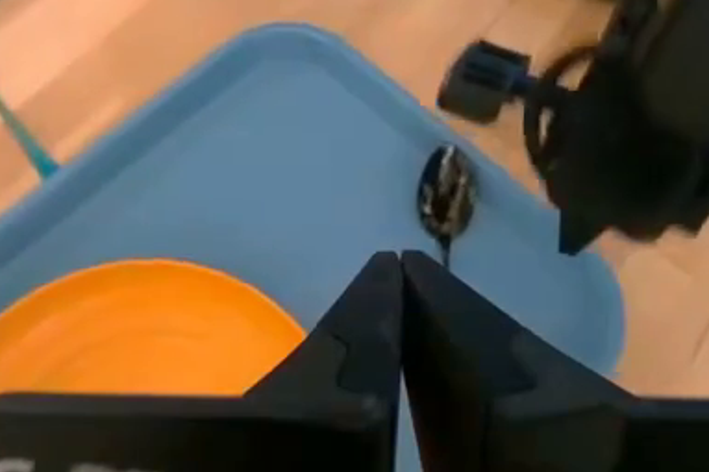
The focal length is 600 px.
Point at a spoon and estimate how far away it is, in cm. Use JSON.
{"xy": [448, 178], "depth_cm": 43.0}
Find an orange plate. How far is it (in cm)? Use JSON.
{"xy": [143, 326], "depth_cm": 38.1}
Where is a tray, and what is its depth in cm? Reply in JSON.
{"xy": [250, 180], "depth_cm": 44.2}
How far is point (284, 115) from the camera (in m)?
0.47
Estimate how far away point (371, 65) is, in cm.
48.1
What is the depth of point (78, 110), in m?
0.46
